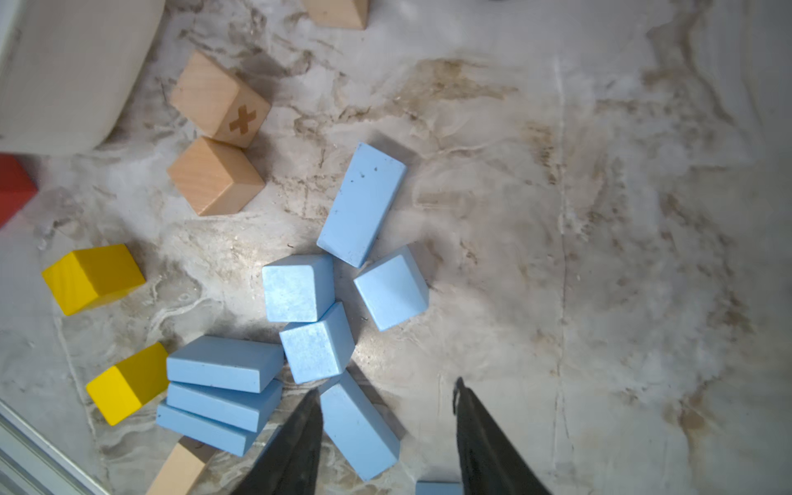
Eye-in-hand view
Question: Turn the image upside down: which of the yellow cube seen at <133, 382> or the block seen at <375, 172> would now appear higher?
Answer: the yellow cube

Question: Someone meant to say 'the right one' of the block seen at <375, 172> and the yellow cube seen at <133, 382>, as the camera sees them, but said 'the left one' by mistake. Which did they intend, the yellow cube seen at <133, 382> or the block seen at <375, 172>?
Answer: the block

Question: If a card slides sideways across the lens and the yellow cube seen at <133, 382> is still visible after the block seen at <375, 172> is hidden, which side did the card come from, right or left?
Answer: right

